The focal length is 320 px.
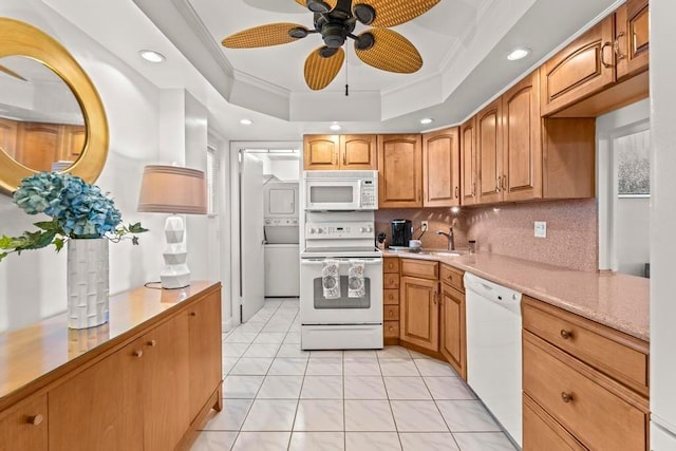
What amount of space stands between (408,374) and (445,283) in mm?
772

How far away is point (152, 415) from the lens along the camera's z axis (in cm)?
132

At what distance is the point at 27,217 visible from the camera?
130 centimetres

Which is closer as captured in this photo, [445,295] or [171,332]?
[171,332]

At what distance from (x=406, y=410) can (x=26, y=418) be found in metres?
1.85

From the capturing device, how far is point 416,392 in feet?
7.30

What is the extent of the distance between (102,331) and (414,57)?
1.86m

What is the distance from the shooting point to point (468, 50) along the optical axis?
6.68ft

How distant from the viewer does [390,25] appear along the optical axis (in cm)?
143

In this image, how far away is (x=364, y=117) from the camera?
2.99 meters

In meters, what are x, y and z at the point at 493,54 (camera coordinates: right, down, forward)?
(0.89, -0.97, 1.81)

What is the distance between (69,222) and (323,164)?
243 cm

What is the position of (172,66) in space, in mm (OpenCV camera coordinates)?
(-997, -962, 1920)

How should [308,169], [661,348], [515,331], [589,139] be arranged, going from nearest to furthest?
1. [661,348]
2. [515,331]
3. [589,139]
4. [308,169]

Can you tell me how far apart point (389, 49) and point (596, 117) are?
130 cm

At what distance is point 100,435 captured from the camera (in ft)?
3.43

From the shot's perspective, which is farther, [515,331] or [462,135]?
[462,135]

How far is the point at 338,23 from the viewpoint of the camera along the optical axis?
1363 mm

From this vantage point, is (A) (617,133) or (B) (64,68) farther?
(A) (617,133)

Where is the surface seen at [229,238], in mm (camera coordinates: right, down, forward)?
(-1218, 143, 3580)

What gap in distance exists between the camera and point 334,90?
2.88 meters

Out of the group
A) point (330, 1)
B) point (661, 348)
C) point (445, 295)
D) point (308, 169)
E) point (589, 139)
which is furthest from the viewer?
point (308, 169)

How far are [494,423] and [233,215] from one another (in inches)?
118
